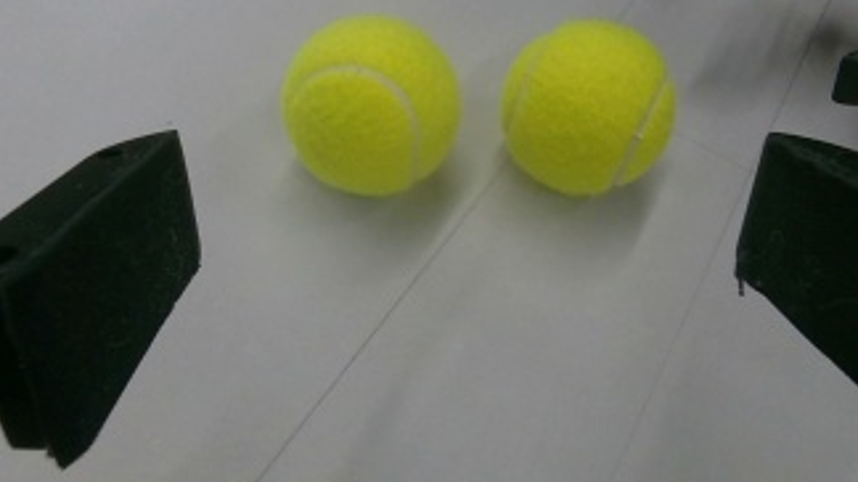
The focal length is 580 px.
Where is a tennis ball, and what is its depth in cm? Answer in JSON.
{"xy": [372, 88], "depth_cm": 18.8}
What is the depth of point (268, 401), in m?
0.187
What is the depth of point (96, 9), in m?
0.274
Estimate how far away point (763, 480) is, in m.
0.189
